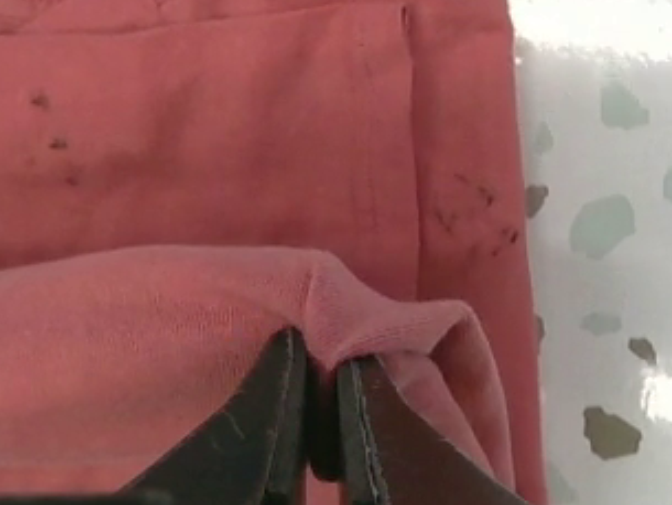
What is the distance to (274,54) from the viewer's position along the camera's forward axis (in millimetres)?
264

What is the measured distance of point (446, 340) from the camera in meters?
0.163

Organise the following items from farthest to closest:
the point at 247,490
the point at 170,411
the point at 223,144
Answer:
the point at 223,144
the point at 170,411
the point at 247,490

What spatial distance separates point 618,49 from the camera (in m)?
0.248

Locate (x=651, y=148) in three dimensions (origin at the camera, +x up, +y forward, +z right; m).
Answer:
(0.030, 0.250, 0.091)

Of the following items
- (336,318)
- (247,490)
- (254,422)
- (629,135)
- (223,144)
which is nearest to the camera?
(247,490)

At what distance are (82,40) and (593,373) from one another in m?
0.192

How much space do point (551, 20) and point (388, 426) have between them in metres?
0.183

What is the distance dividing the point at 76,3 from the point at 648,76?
0.585 feet

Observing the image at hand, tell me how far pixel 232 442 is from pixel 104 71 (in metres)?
0.208

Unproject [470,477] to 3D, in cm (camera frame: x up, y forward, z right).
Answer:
(-2.2, 8.5, 1.3)

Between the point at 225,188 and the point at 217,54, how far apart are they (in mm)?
42

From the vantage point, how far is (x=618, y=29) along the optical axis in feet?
0.809

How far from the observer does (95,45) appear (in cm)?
27.6

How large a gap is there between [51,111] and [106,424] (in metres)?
0.152

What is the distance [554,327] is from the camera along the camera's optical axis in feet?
0.871

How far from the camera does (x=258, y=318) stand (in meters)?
0.147

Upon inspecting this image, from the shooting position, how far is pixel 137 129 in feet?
0.910

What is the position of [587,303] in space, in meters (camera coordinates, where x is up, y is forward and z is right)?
(-0.015, 0.262, 0.076)

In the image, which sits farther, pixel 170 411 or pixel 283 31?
pixel 283 31

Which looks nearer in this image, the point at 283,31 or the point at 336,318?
the point at 336,318

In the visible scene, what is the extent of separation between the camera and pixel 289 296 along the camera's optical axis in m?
0.144

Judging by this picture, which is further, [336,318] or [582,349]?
[582,349]
